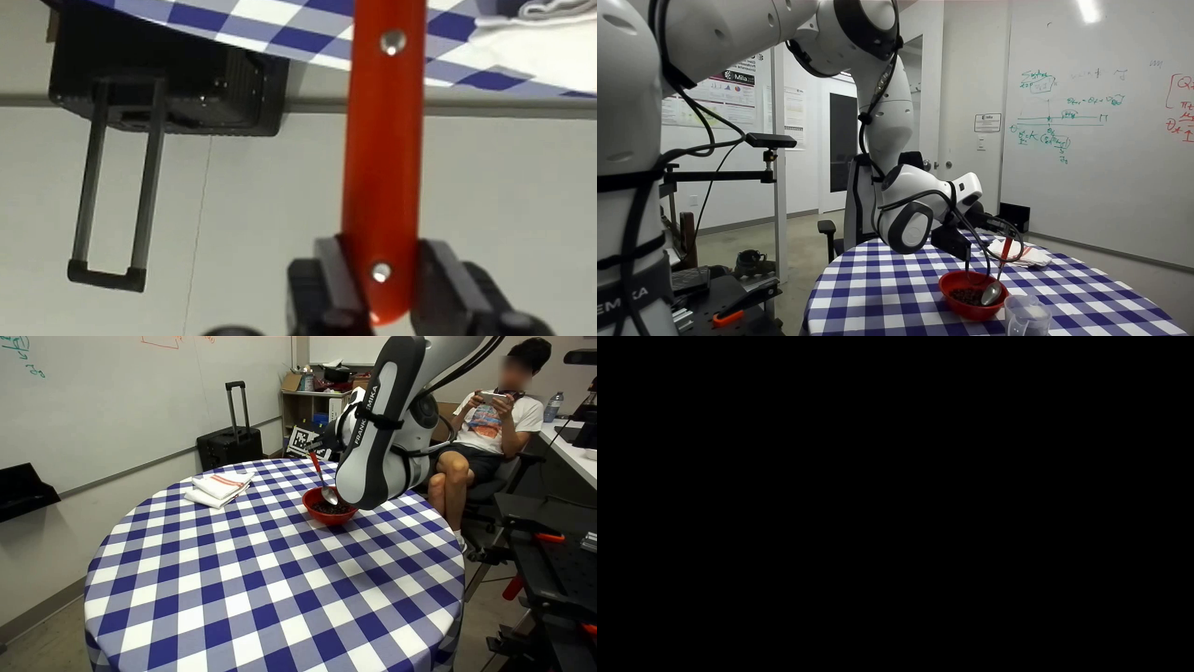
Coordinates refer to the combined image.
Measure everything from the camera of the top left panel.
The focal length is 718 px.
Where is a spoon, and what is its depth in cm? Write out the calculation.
Position in the image: (385, 119)
Opposite edges: (348, 87), (422, 90)
Size in the image = sqrt((422 - 348)^2 + (90 - 87)^2) = 74 px
Actual size: about 1.6 cm
Depth = focal length * actual size / size in the image = 718 * 1.6 / 74 = 15.5 cm
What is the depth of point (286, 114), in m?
1.457
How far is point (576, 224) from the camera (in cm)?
119.6
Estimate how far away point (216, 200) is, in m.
1.511
